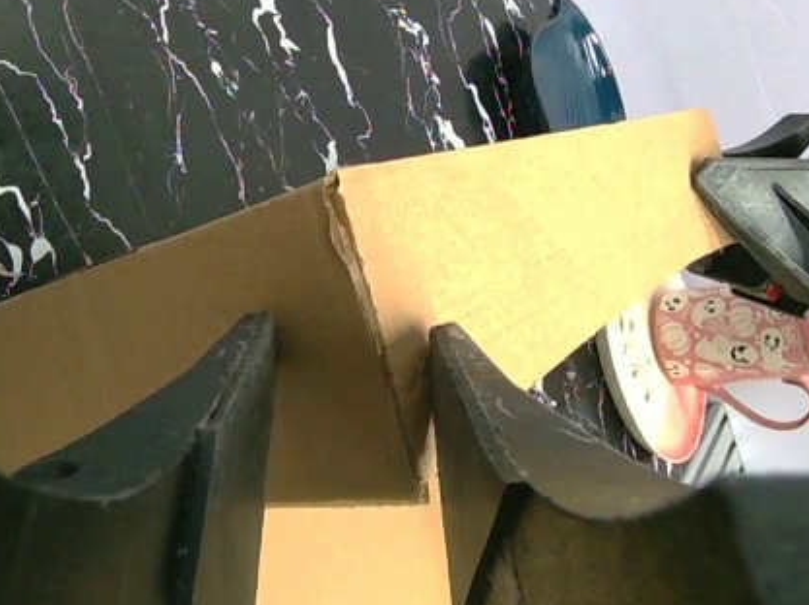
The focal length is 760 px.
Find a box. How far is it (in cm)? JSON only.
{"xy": [524, 241], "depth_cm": 18.5}
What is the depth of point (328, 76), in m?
0.428
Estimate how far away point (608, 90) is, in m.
0.663
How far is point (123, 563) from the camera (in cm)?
6.1
